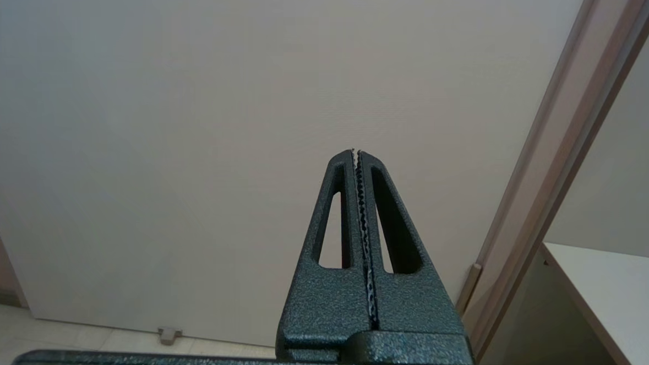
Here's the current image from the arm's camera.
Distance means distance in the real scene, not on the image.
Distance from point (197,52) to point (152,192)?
Measured in 3D, the distance from point (152,192) to point (197,52) is 26.1 centimeters.
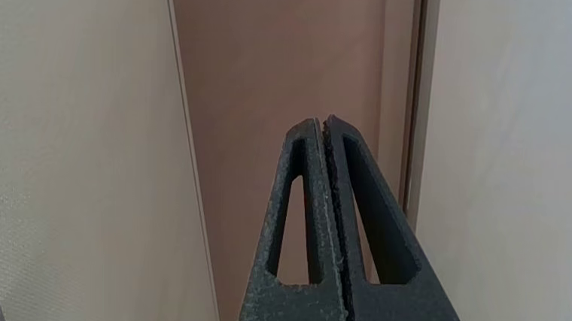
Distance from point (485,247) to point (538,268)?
Measured in 3D, the distance from point (538,268) to point (485,247) is 9.6 centimeters.
